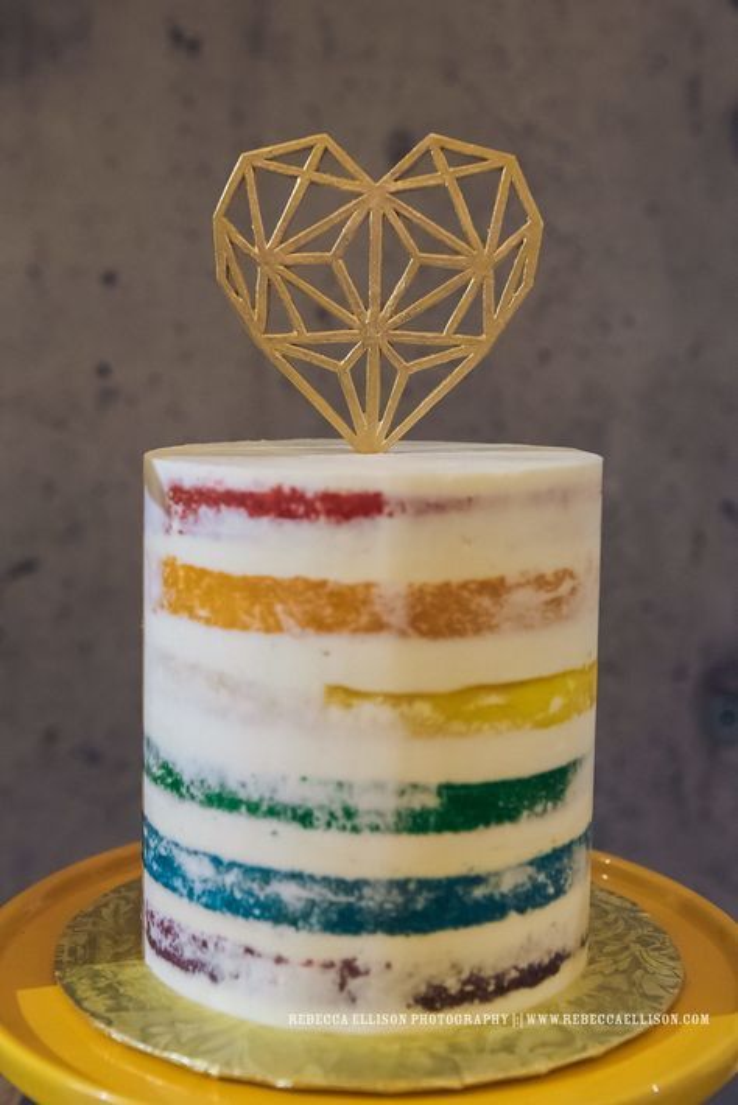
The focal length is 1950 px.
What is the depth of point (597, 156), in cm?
92.7
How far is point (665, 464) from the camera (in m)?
0.946
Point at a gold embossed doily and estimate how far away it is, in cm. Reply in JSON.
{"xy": [368, 1059], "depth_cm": 62.5}
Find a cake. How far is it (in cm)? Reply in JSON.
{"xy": [368, 726], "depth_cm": 63.7}
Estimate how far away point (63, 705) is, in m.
0.953
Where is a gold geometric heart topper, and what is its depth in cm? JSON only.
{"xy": [376, 271], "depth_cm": 71.7}
